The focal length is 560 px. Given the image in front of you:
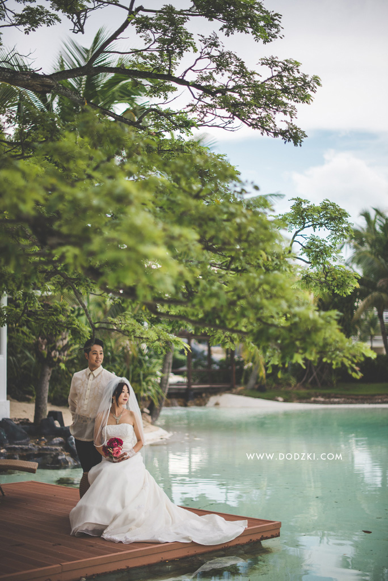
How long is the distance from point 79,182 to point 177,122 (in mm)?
3323

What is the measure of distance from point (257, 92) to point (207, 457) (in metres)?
8.38

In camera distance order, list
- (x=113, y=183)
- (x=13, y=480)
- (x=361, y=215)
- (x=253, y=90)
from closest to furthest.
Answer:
(x=113, y=183), (x=253, y=90), (x=13, y=480), (x=361, y=215)

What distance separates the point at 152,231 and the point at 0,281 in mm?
2016

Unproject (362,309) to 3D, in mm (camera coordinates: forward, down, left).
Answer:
(24609, 842, -7480)

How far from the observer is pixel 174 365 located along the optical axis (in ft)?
97.2

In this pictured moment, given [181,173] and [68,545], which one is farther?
[68,545]

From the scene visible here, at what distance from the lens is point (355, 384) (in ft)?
85.1

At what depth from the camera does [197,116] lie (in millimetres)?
6316

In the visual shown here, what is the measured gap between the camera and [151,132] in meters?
5.70

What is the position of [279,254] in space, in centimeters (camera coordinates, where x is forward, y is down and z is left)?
(423, -27, -65)

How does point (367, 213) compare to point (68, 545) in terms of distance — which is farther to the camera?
point (367, 213)

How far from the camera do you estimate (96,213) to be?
2688 mm

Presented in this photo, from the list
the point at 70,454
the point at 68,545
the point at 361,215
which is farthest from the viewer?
the point at 361,215

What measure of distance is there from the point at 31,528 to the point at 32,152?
348cm

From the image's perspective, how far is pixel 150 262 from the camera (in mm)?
5180

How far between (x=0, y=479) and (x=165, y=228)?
8332 mm

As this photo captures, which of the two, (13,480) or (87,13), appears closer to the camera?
(87,13)

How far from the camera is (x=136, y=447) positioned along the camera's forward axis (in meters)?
5.58

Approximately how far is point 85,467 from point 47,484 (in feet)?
6.61

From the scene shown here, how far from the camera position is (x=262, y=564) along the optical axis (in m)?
5.07

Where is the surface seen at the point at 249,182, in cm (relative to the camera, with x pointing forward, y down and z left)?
(371, -72, -37)

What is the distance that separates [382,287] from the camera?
25.1 meters
